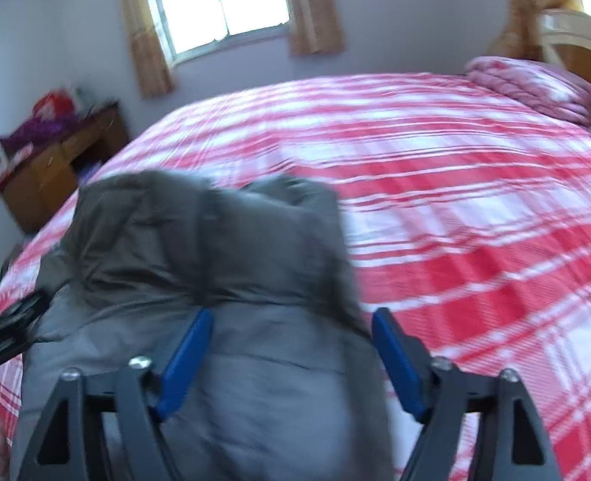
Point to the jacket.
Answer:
(220, 274)

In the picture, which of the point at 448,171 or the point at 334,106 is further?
the point at 334,106

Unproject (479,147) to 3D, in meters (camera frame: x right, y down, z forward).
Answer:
(0.285, -0.144, 0.314)

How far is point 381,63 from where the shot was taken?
1.53m

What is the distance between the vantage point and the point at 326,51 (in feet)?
4.74

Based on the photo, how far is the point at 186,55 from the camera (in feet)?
4.98

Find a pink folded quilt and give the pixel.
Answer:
[536,86]

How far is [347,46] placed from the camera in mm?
1463

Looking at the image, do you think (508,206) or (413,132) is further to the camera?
(413,132)

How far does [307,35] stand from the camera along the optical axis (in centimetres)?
137.9

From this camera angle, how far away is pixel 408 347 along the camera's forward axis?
0.08 metres

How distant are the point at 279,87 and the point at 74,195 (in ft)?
2.72

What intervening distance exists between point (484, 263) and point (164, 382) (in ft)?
0.70

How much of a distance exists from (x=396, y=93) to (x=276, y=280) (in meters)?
0.73

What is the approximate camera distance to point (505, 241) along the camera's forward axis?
175 mm

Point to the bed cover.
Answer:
[488,249]

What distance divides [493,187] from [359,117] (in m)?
0.31

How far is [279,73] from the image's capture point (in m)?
1.64

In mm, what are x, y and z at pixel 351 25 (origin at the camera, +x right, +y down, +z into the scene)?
(406, -1502, 1356)

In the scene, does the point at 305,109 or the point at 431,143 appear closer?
the point at 431,143
